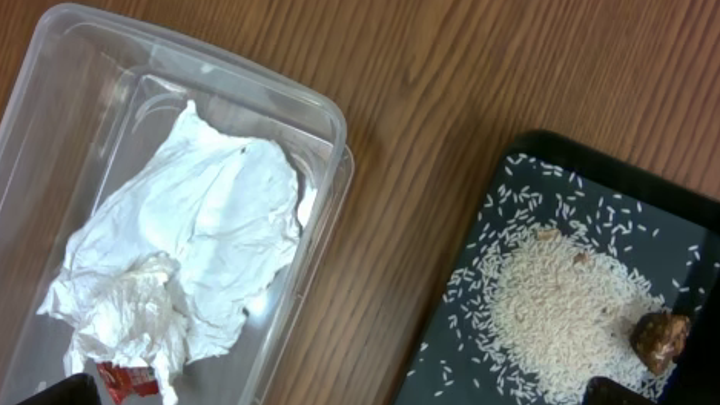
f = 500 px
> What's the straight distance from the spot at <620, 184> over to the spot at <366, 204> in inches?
6.9
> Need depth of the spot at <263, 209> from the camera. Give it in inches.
14.0
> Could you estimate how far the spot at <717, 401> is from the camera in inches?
12.6
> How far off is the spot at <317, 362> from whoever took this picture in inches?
14.5
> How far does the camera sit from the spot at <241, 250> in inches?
14.0
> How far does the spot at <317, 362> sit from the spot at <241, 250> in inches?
4.0
